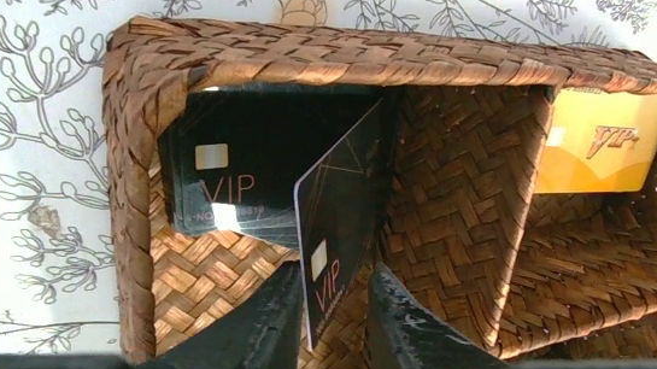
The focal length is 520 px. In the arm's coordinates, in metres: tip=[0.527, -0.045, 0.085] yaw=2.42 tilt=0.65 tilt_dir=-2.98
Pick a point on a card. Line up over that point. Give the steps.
Card: at (340, 170)
Going straight down, the gripper lands at: (275, 210)
Error right in the picture: about 0.010 m
Error up in the picture: about 0.025 m
Picture right, in the arm's axes = (cos(yaw), sin(yaw)) = (cos(2.42), sin(2.42)) = (-0.751, 0.661)
Picture up, in the arm's axes = (-sin(yaw), cos(yaw)) = (-0.661, -0.751)
Move = error right * picture right + error up * picture up = 0.010 * (-0.751, 0.661) + 0.025 * (-0.661, -0.751) = (-0.024, -0.012) m
Target = tip + move = (0.527, -0.045) + (-0.024, -0.012) = (0.503, -0.057) m
Distance to move = sqrt((-0.024)^2 + (-0.012)^2) = 0.027 m
Lined up to begin with (within 0.02 m)? 0.027 >= 0.02, so no
